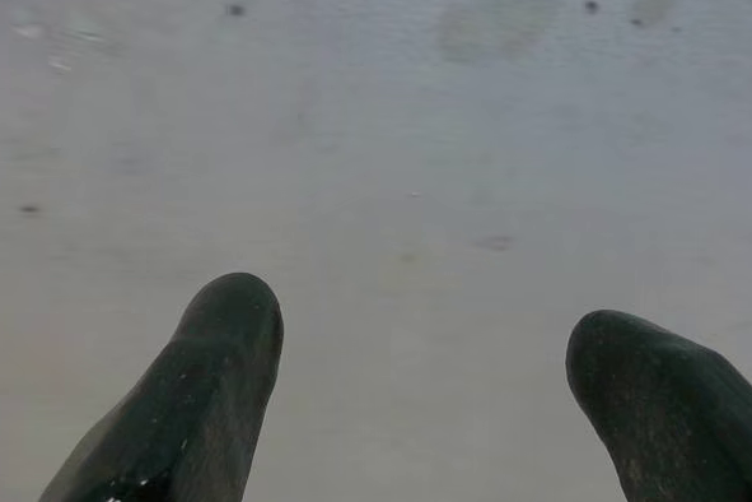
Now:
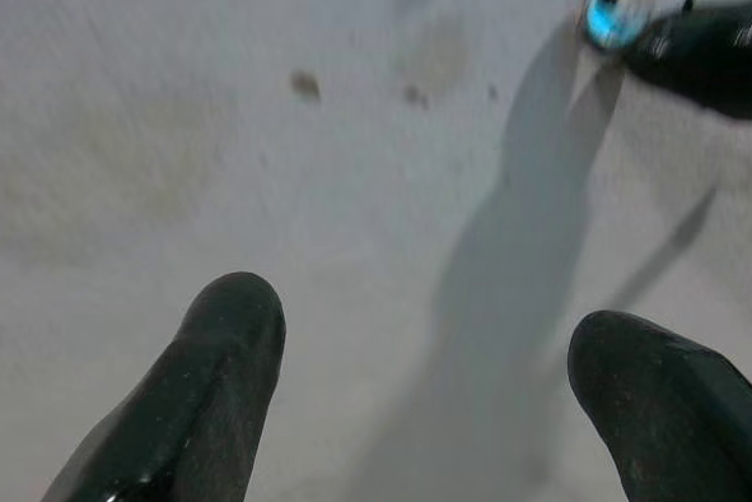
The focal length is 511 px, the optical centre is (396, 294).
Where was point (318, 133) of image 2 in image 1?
[592, 35]
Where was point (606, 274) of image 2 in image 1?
[714, 161]
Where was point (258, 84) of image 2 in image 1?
[576, 6]
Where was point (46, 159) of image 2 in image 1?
[481, 19]
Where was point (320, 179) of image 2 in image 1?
[584, 58]
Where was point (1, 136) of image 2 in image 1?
[472, 5]
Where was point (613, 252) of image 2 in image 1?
[721, 148]
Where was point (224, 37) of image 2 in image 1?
out of view
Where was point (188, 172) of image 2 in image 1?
[531, 39]
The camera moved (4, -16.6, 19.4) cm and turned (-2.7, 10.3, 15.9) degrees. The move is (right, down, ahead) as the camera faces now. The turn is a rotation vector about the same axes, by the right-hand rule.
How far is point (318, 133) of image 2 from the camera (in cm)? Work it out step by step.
In image 1: (592, 35)
Lens distortion: small
Corrected for the turn = (592, 35) rotated by (2.7, -10.3, -15.9) degrees = (418, -16)
Shift in y = -16 - 133 = -149 px
Pixels from centre = -16 - 294 = -310 px
Depth = (focal length * move down - pixels from centre * move ahead) / shift = (511 * (-16.6) - (-310) * 19.4) / (-149) = (-8482.6 - (-6014)) / (-149) = -2468.6 / (-149) = 16.6 cm
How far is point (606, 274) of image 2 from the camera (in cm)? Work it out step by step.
In image 1: (714, 161)
Lens distortion: small
Corrected for the turn = (714, 161) rotated by (2.7, -10.3, -15.9) degrees = (556, 82)
Shift in y = 82 - 274 = -192 px
Pixels from centre = 82 - 294 = -212 px
Depth = (focal length * move down - pixels from centre * move ahead) / shift = (511 * (-16.6) - (-212) * 19.4) / (-192) = (-8482.6 - (-4112.8)) / (-192) = -4369.8 / (-192) = 22.8 cm
